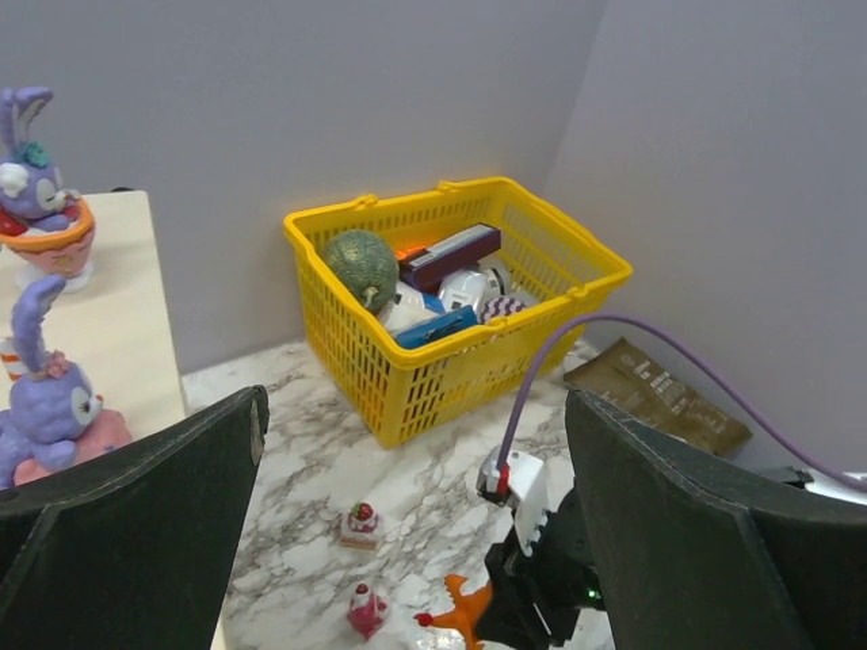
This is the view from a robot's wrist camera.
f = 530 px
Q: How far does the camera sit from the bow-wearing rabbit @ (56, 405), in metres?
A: It's roughly 0.194m from the lens.
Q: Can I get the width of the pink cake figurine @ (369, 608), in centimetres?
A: My estimate is 4.3cm.
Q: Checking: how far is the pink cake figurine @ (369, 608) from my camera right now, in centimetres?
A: I'd estimate 56.9cm.
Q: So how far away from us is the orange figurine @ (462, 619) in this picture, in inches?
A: The camera is 20.0in from the orange figurine @ (462, 619).
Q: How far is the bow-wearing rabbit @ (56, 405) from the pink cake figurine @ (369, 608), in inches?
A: Just about 18.4in.
